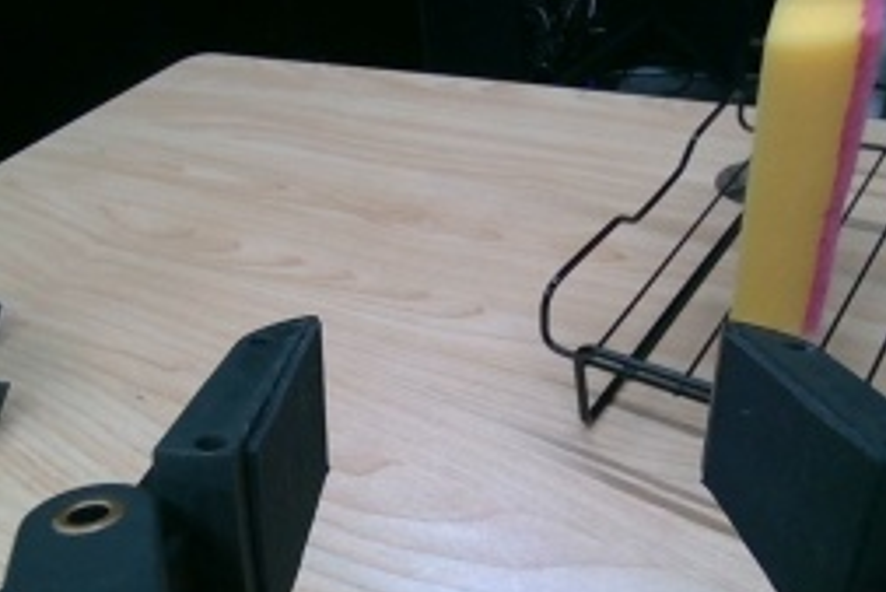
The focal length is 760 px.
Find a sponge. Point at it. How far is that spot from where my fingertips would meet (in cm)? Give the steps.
Where the fingertips would meet: pixel (514, 394), depth ≈ 11.2 cm
Sponge: pixel (824, 36), depth ≈ 20.8 cm
Ahead = object depth - fingertip depth = 20.8 - 11.2 = 9.6 cm
Right of the fingertips ≈ 9.3 cm
Down from the fingertips ≈ -9.3 cm
Straight-line distance = sqrt(ahead^2 + right^2 + down^2) = sqrt(9.6^2 + 9.3^2 + (-9.3)^2) = 16.3 cm
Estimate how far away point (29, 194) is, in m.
0.551
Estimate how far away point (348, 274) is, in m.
0.408
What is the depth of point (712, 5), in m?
1.760
